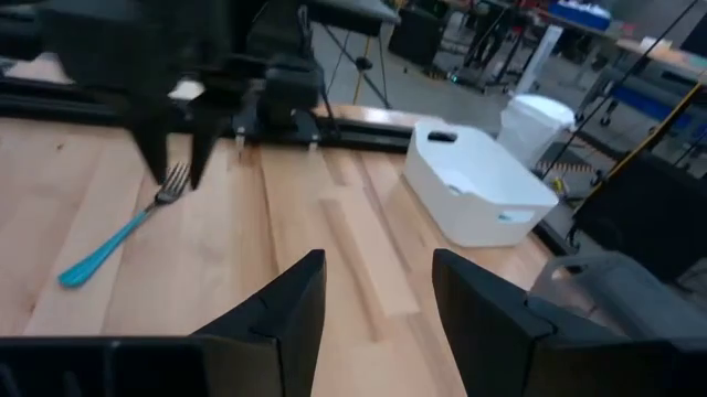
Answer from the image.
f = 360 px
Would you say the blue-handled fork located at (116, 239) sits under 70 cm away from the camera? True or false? true
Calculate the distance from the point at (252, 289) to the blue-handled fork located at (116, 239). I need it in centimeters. about 13.2 cm
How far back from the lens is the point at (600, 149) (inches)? about 140.9 in
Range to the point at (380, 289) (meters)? about 0.367 m
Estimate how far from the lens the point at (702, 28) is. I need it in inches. about 92.8 in
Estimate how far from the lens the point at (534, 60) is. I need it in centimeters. about 421.0 cm
